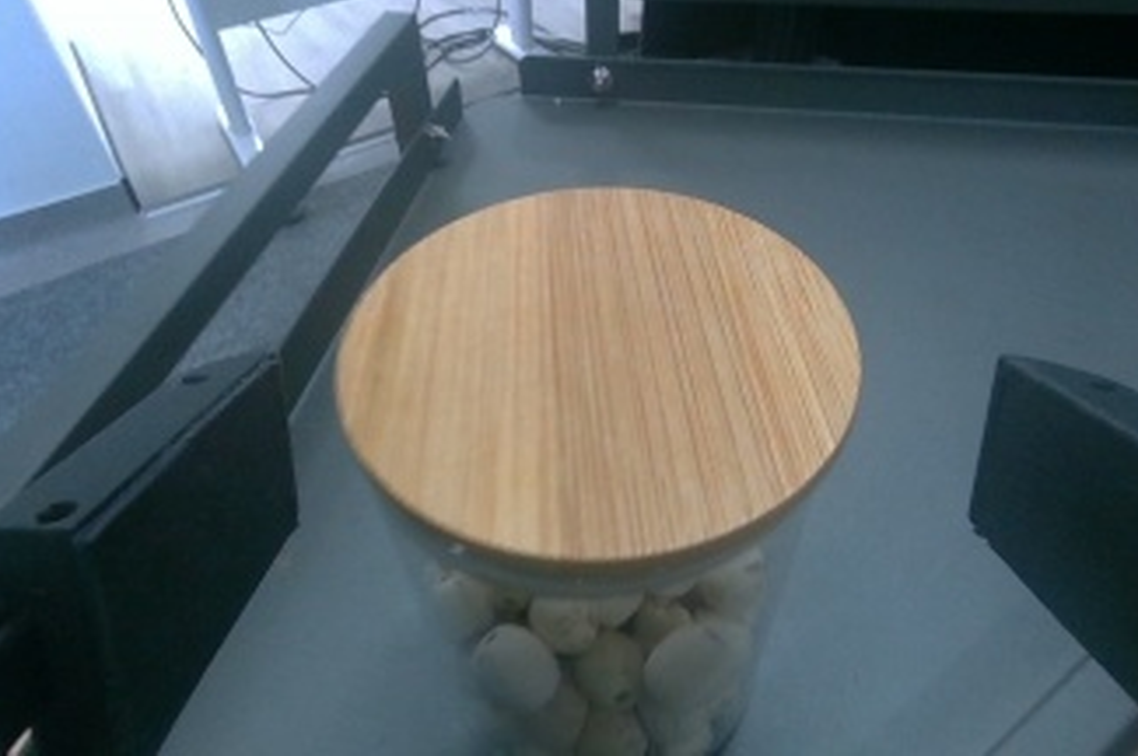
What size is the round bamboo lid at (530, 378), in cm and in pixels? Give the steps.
True size ≈ 6.3 cm
Endpoints: (337, 378), (859, 378)
Size in pixels = 859 - 337 = 522 px
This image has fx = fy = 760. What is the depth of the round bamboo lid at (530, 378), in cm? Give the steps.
Depth = focal length · true size / size in pixels = 760 · 6.3 / 522 = 9.2 cm
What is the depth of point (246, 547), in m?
0.079
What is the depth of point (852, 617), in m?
0.158
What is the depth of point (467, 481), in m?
0.083
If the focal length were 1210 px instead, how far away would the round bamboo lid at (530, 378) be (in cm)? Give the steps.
Depth = focal length · true size / size in pixels = 1210 · 6.3 / 522 = 14.6 cm
